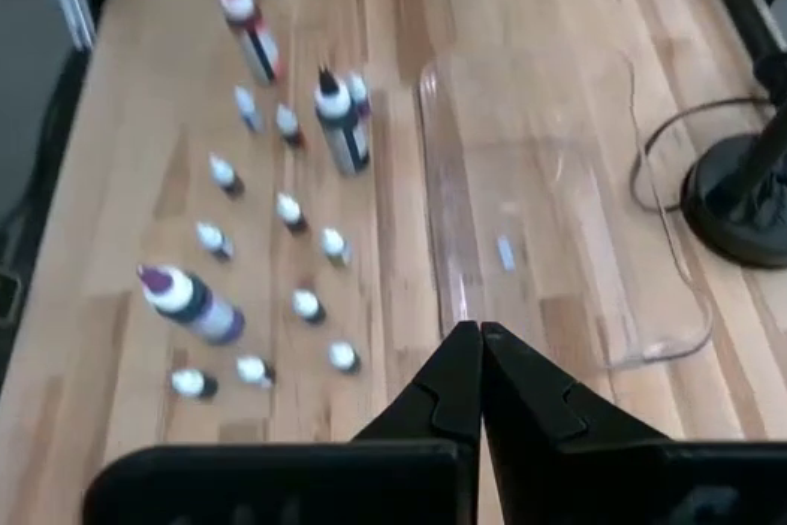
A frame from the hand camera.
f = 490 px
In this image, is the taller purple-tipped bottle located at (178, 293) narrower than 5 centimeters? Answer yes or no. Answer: yes
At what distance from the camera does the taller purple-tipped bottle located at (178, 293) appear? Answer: 32.3 centimeters
